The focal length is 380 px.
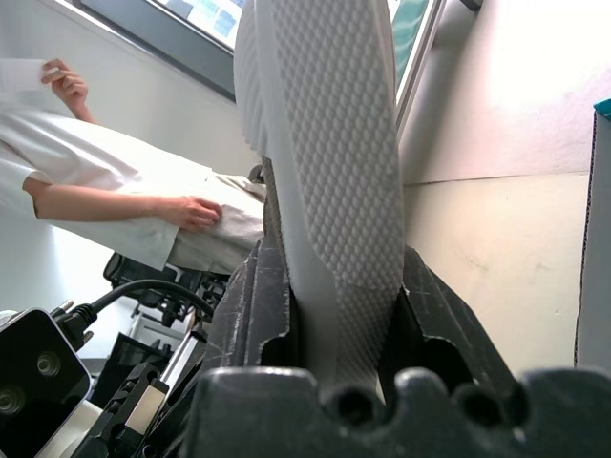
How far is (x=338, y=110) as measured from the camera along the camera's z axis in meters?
0.06

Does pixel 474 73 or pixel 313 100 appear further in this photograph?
pixel 474 73

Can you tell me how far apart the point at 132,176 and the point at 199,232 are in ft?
0.83

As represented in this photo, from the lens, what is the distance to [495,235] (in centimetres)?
29.0

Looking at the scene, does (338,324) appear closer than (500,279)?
Yes

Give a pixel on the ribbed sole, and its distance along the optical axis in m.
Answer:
(325, 125), 0.062 m

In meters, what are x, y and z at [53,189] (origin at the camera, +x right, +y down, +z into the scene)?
(-0.602, -0.092, 0.909)

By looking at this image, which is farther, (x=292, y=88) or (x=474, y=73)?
(x=474, y=73)

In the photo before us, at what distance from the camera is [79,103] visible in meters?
1.06

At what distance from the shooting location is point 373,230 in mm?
63

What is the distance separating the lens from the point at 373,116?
0.06 metres

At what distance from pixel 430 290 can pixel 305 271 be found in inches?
0.93

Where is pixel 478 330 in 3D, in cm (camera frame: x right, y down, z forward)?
(3.0, 1.7, 6.3)

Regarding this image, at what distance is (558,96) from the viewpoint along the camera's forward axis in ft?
0.94

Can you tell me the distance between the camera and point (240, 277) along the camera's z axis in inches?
2.92

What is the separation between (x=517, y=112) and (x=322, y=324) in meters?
0.33

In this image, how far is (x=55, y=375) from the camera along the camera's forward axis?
137 mm

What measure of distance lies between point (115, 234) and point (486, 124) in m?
0.87
